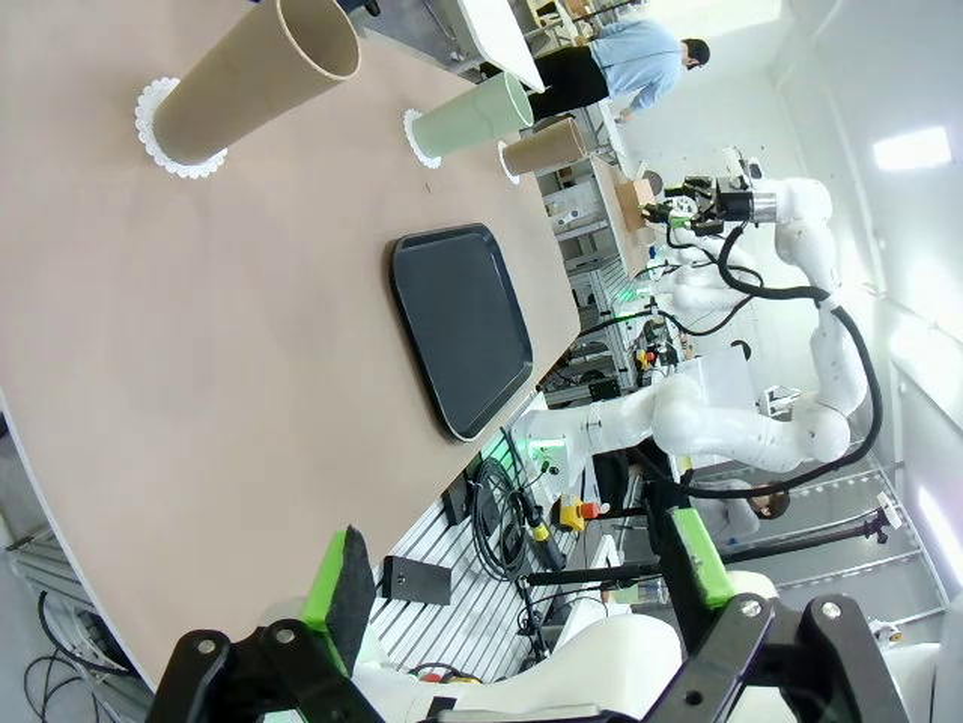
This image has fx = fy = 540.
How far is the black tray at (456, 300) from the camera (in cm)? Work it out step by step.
Actual span ≈ 26.4 cm
Edges: (433, 232), (494, 415)
Apparent span = √((494 − 433)² + (415 − 232)²) = 193 px
Distance = focal length × actual span / apparent span = 540 × 26.4 / 193 = 73.9 cm
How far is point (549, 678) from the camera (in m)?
0.427
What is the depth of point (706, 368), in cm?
263.8
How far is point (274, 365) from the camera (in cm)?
42.6
